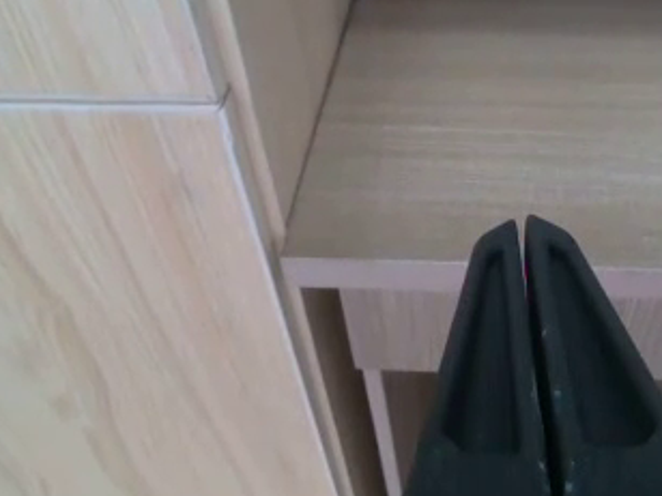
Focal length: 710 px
Seen from the camera, the spot at pixel (355, 475) lies at a depth of 66.8 centimeters.
The distance between the camera and the spot at pixel (437, 211) comes out to 46.2 centimeters.
Measured point to point, the spot at pixel (280, 471) and the spot at pixel (437, 211) are 30.7 centimeters apart.
Between the spot at pixel (166, 340) and the spot at pixel (20, 215), the greater distance from the camera belongs to the spot at pixel (166, 340).
The spot at pixel (280, 471) is more remote from the camera than the spot at pixel (46, 198) by 19.4 centimeters.
The distance from the camera to the spot at pixel (476, 112) is 51.5 centimeters.
